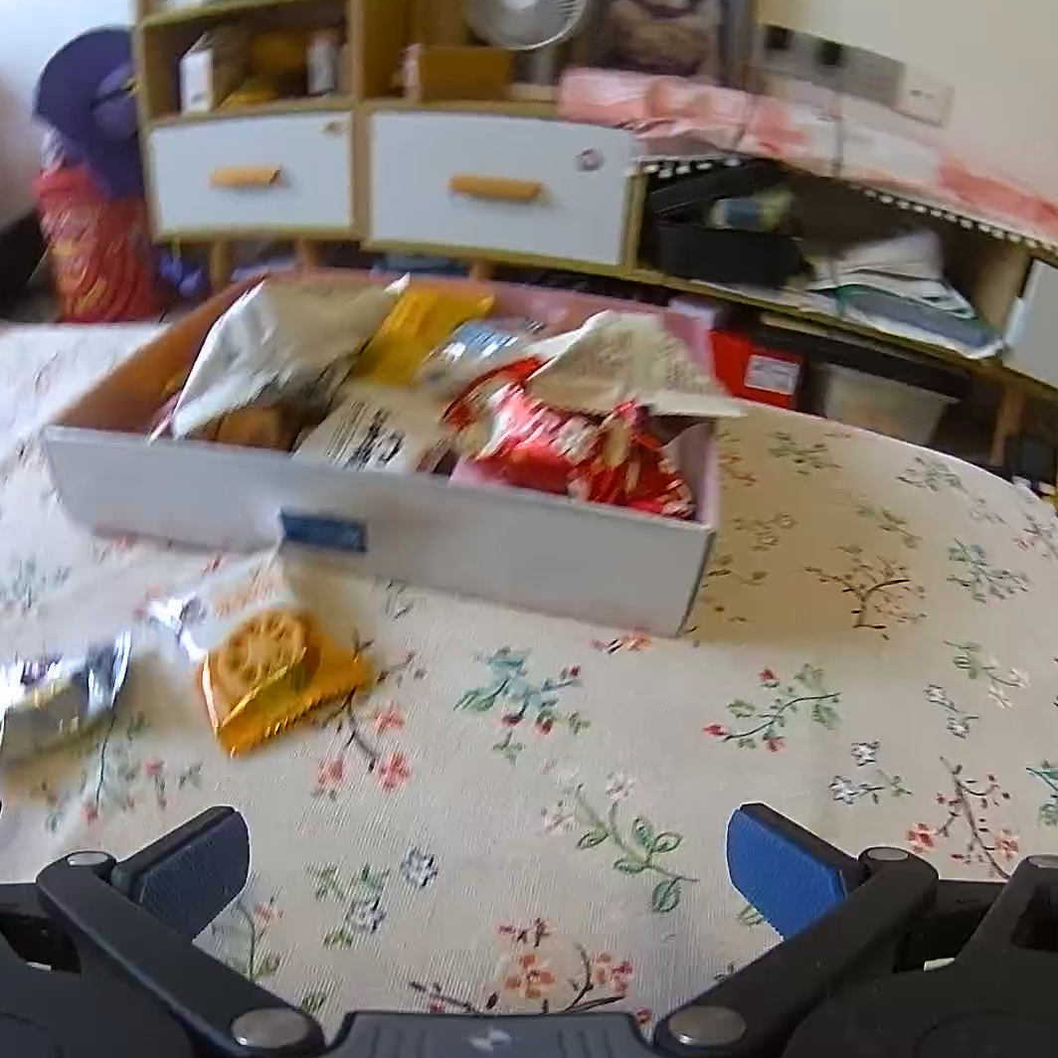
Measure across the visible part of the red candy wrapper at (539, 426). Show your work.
Physical size ≈ 7.7 cm
Opposite edges: (449, 408), (665, 452)
Apparent size = √((665 - 449)² + (452 - 408)²) = 220 px
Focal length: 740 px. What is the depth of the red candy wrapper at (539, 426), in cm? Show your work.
Distance = focal length × physical size / apparent size = 740 × 7.7 / 220 = 25.9 cm
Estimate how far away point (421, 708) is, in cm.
21.8
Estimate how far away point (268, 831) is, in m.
0.186
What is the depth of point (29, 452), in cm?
32.5
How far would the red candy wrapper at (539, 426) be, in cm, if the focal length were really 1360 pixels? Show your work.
Distance = focal length × physical size / apparent size = 1360 × 7.7 / 220 = 47.6 cm
